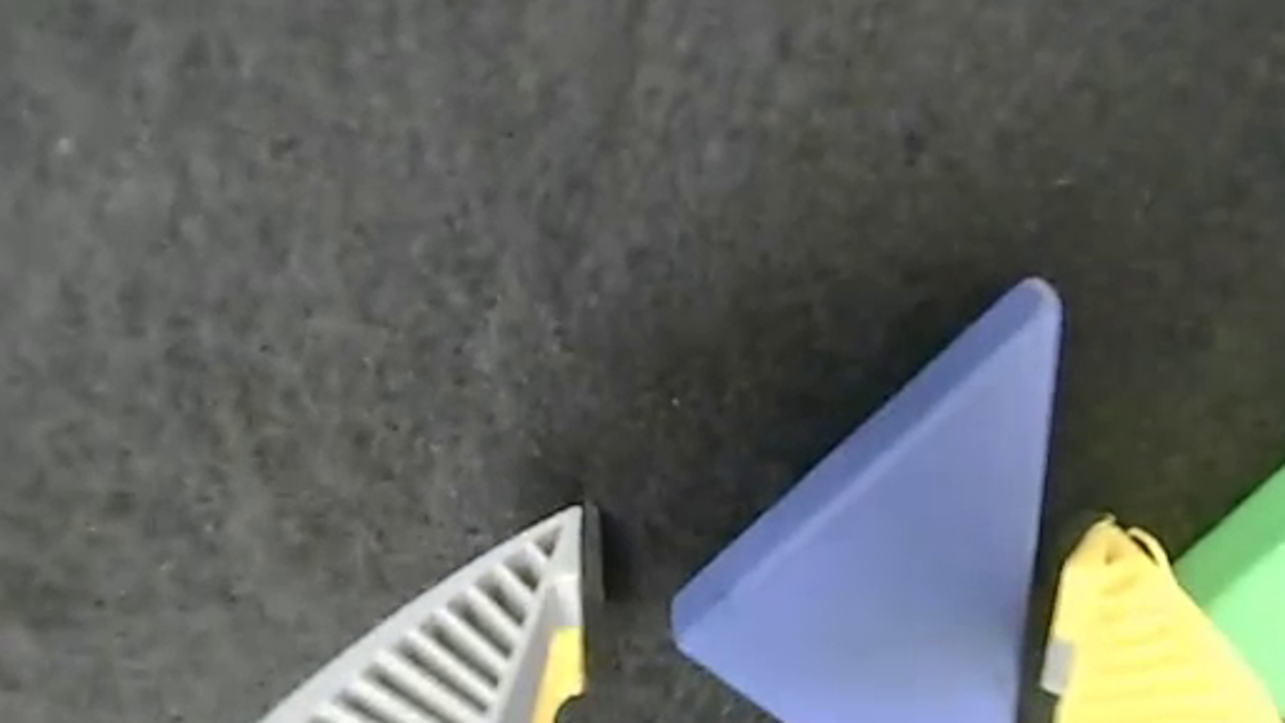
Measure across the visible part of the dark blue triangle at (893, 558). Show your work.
Actual size ≈ 2.7 cm
Edges: (734, 540), (1032, 575)
Size in the image = √((1032 - 734)² + (575 - 540)²) = 300 px
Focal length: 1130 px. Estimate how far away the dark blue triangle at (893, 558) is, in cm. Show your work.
Depth = focal length · actual size / size in the image = 1130 · 2.7 / 300 = 10.2 cm
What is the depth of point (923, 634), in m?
0.11
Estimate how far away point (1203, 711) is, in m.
0.09
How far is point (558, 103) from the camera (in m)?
0.09
